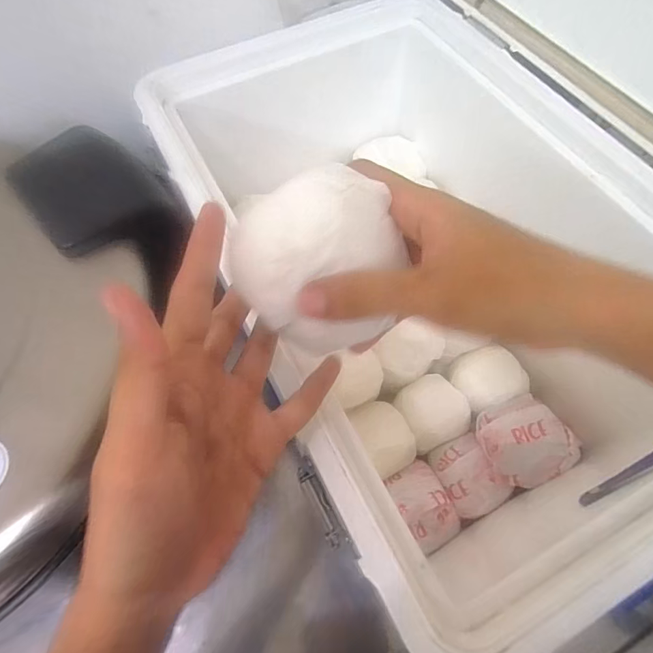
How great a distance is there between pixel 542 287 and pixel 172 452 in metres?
0.146

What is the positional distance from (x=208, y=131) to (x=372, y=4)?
0.214 m

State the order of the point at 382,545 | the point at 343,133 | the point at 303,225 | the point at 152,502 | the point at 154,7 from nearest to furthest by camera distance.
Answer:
the point at 152,502, the point at 303,225, the point at 382,545, the point at 154,7, the point at 343,133

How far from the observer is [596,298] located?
0.527ft

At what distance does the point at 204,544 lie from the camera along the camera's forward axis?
0.172 m

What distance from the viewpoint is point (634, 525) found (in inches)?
8.60

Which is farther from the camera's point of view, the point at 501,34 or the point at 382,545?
the point at 501,34

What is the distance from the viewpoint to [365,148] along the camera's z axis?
534mm

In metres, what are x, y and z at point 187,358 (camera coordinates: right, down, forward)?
(-0.055, 0.013, 0.171)

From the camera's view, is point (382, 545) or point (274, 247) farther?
point (382, 545)

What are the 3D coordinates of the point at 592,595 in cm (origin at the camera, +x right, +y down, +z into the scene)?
(12.2, 12.3, 19.8)

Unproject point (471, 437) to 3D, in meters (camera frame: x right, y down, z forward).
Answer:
(0.155, 0.119, 0.462)

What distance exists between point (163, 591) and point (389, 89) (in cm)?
52.0

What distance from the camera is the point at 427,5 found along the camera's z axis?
0.431 metres

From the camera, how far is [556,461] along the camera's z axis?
1.364 ft

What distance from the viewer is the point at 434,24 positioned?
425mm

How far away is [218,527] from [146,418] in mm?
68

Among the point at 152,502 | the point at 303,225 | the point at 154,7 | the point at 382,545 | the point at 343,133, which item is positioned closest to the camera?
the point at 152,502

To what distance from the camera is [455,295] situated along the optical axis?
167 millimetres

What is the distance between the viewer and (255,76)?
430 mm

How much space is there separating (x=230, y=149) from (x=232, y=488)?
0.385m

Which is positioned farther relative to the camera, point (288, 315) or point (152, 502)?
point (288, 315)
